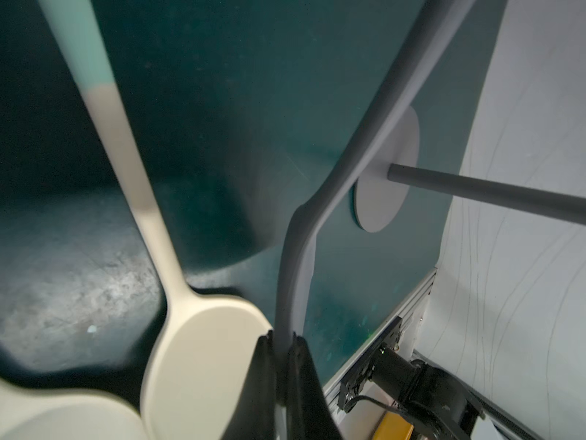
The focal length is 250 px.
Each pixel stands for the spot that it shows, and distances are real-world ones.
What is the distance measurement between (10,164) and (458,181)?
0.967 feet

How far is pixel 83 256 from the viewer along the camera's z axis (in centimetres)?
10.8

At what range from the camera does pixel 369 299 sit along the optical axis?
14.76 inches

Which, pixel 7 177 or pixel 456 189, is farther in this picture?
pixel 456 189

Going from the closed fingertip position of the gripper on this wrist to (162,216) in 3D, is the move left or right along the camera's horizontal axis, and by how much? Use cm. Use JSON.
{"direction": "left", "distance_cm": 6.5}

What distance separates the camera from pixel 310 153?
19.1cm

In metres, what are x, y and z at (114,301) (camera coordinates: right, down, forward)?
(-0.092, 0.039, 0.124)

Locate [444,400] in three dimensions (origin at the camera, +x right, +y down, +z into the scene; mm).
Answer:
(226, 253, 386)

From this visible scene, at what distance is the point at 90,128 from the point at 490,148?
0.638m

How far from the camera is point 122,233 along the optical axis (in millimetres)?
117

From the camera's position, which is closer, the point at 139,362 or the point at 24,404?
the point at 24,404

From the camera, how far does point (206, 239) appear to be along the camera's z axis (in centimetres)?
15.1

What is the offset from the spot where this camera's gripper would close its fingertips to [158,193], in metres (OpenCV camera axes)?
(-0.065, -0.061, 0.026)

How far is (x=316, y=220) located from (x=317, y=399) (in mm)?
47

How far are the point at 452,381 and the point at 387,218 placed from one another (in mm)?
276

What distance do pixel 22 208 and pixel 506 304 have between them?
75.6cm

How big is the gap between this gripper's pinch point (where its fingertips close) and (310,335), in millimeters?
200

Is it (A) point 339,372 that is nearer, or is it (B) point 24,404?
(B) point 24,404

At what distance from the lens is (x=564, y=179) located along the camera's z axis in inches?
17.66

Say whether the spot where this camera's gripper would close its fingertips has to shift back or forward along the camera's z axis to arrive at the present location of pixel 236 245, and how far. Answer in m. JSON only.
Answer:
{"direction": "forward", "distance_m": 0.072}

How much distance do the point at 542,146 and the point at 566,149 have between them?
2.9 centimetres

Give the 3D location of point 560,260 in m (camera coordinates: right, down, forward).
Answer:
(0.496, 0.071, 0.481)

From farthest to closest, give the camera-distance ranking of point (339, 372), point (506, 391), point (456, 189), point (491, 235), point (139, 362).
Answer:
1. point (506, 391)
2. point (491, 235)
3. point (339, 372)
4. point (456, 189)
5. point (139, 362)

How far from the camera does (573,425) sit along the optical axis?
1.749 feet

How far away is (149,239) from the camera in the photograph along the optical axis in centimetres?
12.4

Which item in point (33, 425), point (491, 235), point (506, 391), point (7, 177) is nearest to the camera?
point (7, 177)

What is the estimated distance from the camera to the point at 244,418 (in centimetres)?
6.3
